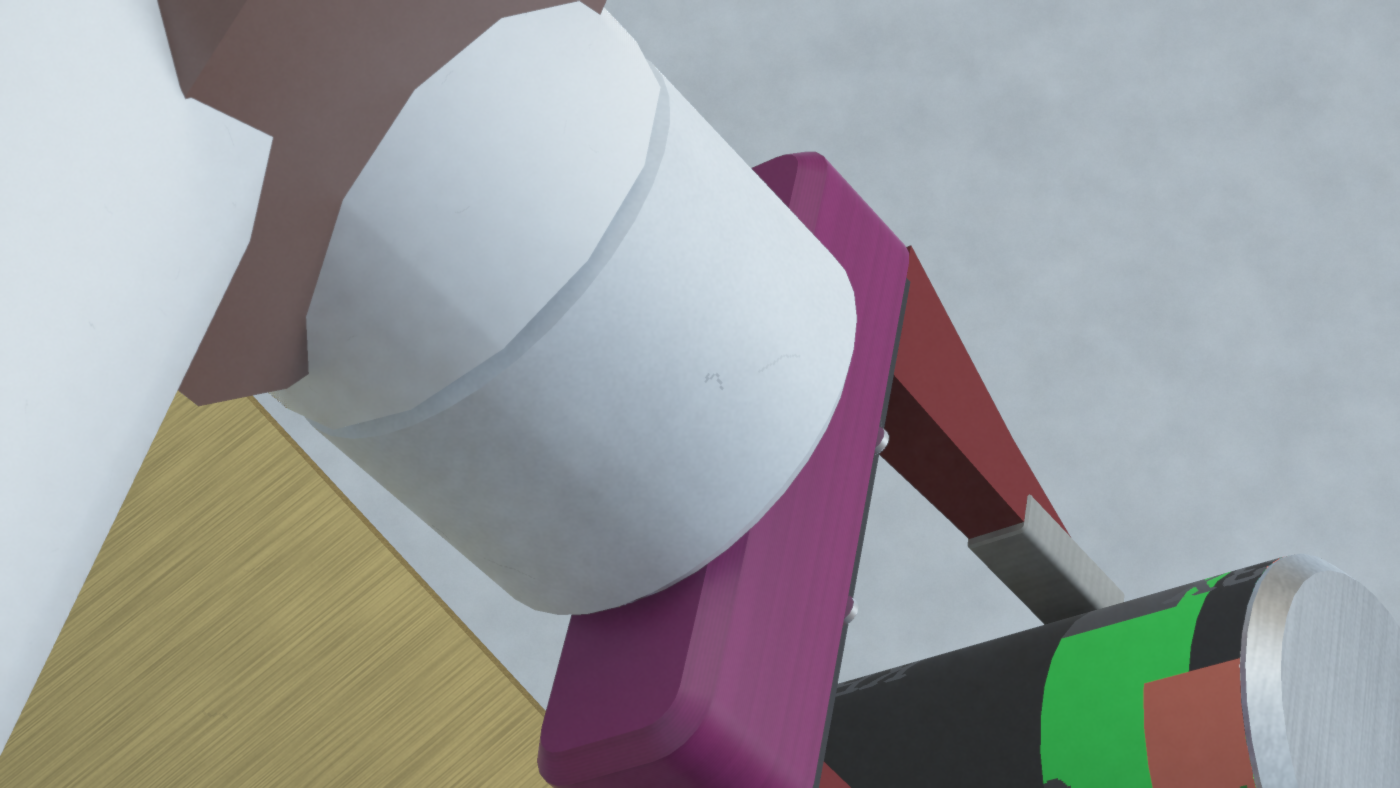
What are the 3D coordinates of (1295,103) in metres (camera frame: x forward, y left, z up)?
(1.664, -0.377, 0.184)

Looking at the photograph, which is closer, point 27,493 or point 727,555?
point 27,493

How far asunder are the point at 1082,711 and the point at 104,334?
0.216 metres

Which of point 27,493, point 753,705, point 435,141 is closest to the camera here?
point 27,493

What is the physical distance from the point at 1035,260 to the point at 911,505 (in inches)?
7.22

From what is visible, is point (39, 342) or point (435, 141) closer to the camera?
point (39, 342)

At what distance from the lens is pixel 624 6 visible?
1695 millimetres

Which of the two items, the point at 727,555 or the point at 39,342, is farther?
the point at 727,555

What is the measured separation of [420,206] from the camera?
0.334 m

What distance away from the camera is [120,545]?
711 millimetres

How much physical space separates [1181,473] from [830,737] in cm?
111.4

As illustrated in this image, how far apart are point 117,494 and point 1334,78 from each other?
148.5cm

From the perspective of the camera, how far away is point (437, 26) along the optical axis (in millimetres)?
323

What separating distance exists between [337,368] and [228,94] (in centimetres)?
6.6

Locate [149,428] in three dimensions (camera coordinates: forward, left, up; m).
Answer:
(0.285, 0.060, -0.004)

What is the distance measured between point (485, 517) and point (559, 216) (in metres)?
0.049

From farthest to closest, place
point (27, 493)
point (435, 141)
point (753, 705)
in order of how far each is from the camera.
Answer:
point (753, 705) → point (435, 141) → point (27, 493)

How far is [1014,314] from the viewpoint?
62.91 inches

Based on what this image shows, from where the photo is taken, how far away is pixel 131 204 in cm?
27.1

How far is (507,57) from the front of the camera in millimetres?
338

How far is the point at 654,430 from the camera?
36.0cm

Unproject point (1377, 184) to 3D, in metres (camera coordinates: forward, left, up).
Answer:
(1.638, -0.423, 0.131)

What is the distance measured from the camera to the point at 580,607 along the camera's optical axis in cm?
38.2
